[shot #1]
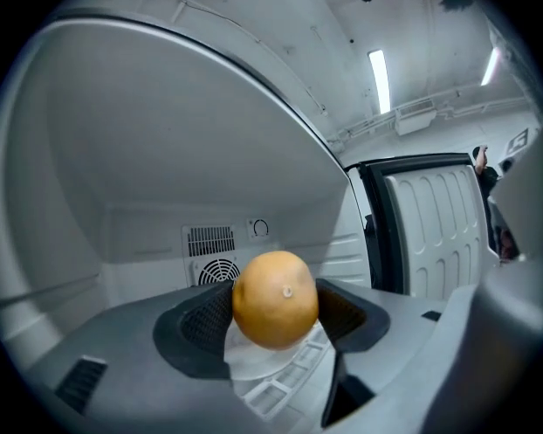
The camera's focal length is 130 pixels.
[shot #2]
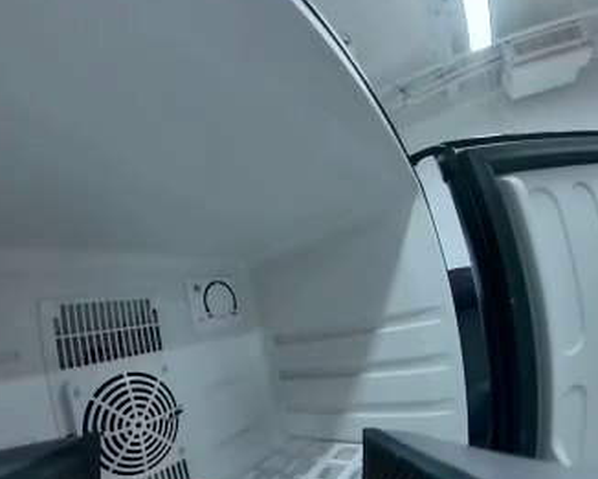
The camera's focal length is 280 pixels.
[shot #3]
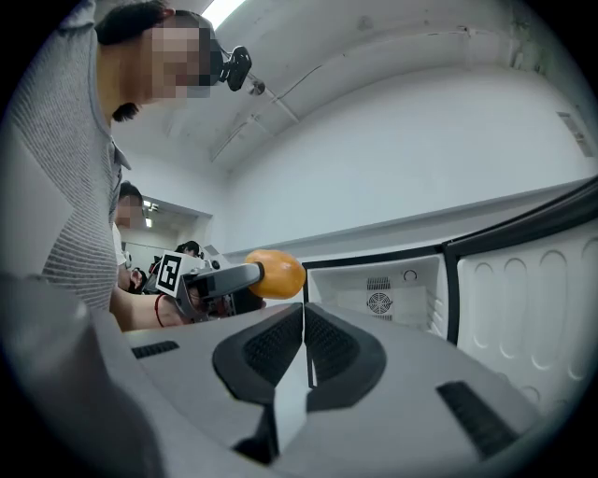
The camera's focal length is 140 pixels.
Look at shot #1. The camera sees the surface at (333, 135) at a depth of 243.2 centimeters.
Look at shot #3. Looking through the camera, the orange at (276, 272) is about 17.2 centimeters away.
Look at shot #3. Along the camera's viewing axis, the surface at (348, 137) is 112.9 centimeters out.
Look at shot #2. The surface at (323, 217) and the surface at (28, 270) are 23.4 centimeters apart.
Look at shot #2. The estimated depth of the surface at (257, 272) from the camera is 32.3 centimeters.
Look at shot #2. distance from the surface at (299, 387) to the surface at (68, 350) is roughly 23.2 centimeters
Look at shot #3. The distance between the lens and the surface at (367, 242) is 104.3 centimeters.
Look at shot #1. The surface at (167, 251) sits 16.5 centimeters from the camera.
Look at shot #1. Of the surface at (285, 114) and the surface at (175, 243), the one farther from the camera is the surface at (175, 243).
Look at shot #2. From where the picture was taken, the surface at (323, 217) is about 24.6 centimeters away.
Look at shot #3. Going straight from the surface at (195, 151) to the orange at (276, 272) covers 310.3 centimeters.
